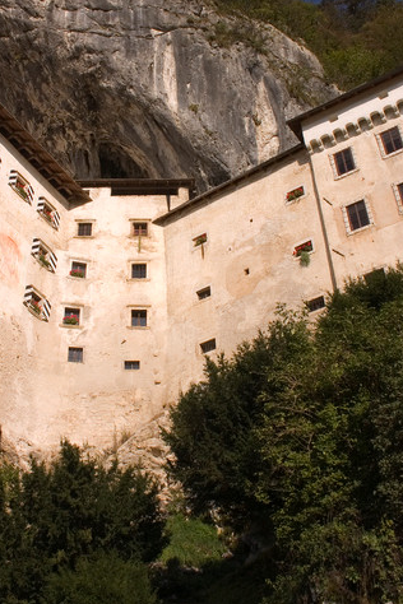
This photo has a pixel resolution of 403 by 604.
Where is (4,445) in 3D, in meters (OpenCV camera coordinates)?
(-6.28, 4.55, 22.88)

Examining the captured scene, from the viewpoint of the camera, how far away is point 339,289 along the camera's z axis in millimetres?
22363

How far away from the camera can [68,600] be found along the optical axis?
13756 mm

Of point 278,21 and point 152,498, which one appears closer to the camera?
point 152,498

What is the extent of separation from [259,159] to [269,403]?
1824 centimetres

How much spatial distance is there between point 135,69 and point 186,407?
18944 mm

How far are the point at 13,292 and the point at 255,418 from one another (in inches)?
501

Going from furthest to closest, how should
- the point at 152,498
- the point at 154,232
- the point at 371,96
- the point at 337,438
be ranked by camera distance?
the point at 154,232 > the point at 371,96 > the point at 152,498 > the point at 337,438

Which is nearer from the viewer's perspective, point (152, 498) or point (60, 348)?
point (152, 498)

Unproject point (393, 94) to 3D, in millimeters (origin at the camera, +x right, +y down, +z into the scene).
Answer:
(6983, -7540, 25787)

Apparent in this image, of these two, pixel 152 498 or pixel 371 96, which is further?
pixel 371 96

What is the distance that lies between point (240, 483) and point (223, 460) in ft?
2.45

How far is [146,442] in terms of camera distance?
2494 centimetres

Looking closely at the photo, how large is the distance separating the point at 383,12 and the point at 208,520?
4429 cm

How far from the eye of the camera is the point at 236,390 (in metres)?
17.5

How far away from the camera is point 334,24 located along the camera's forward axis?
169ft

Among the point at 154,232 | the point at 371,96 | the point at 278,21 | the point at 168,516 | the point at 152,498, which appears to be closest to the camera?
the point at 152,498

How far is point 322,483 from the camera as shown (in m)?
13.8

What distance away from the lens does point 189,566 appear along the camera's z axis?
19.7m

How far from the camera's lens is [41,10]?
1244 inches

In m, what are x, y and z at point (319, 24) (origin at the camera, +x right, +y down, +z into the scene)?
(7.92, -18.57, 46.96)

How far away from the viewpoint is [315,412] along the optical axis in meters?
15.1

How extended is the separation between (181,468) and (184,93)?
1980cm
